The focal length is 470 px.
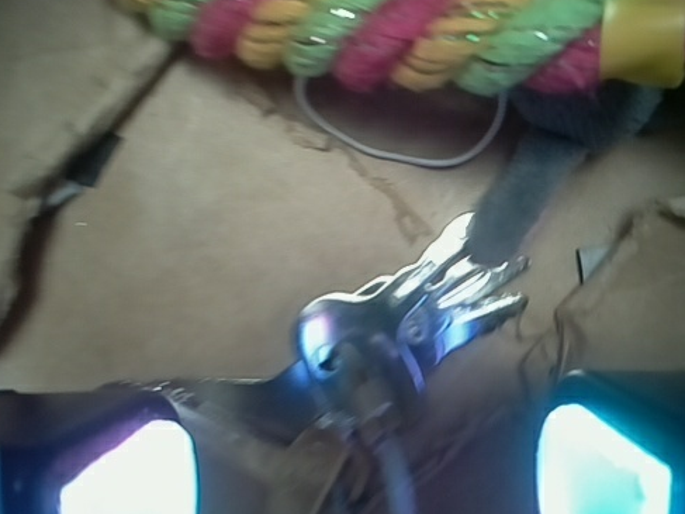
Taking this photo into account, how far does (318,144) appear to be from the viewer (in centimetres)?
10.1

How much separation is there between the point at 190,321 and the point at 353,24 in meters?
0.071

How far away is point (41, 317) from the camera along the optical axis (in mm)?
106

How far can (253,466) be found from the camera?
4.11 inches

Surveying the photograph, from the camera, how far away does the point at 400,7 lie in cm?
6.3

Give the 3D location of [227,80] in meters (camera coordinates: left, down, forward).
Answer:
(0.025, -0.038, 0.100)

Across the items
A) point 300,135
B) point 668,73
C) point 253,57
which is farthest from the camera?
point 300,135

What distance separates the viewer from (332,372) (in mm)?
102

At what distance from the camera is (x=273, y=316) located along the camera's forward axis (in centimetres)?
10.3

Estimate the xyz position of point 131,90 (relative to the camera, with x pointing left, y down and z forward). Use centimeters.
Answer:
(4.5, -3.5, 9.7)

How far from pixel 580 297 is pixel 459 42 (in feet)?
0.200

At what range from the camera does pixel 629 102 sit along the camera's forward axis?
2.89 inches

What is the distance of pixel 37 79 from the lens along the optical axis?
99 mm

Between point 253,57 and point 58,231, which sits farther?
point 58,231

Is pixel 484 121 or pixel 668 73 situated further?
pixel 484 121

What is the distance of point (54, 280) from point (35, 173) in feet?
0.085

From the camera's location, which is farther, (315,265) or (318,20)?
(315,265)

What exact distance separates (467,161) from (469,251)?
1.9cm

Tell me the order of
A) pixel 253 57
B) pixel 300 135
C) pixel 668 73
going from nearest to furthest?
1. pixel 668 73
2. pixel 253 57
3. pixel 300 135

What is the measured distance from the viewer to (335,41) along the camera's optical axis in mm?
70

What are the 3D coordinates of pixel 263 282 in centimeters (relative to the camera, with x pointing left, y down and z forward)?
(1.7, 0.6, 10.3)

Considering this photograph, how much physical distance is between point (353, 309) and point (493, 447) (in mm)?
43

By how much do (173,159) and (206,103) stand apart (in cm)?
1.4
